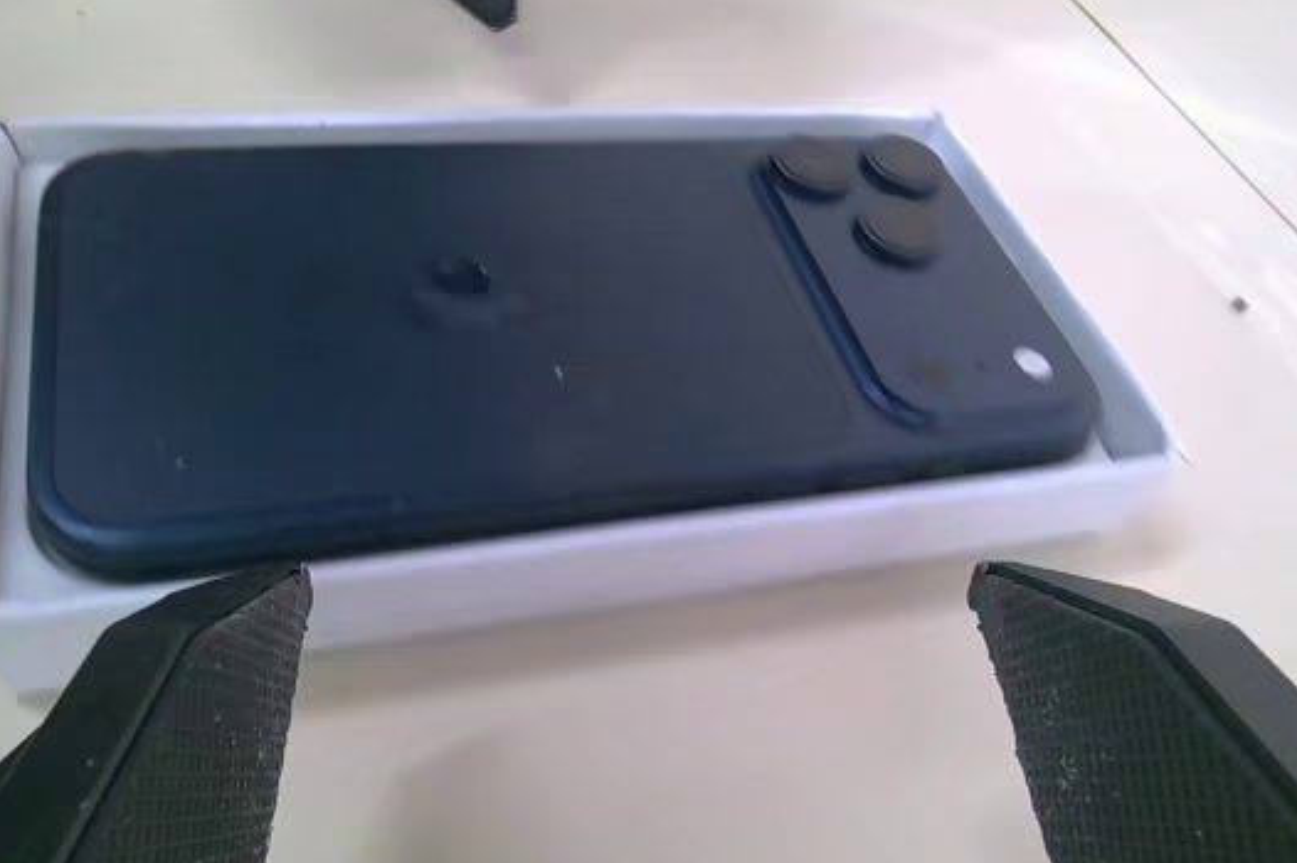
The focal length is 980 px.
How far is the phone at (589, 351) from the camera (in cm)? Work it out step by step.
Physical size ~ 16.2 cm
Edges: (32, 367), (1062, 339)
Apparent size = sqrt((1062 - 32)**2 + (367 - 339)**2) = 1030 px
Distance from the camera = focal length * physical size / apparent size = 980 * 16.2 / 1030 = 15.4 cm
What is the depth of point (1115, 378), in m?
0.17
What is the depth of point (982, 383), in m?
0.16
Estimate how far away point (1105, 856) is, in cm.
7.8
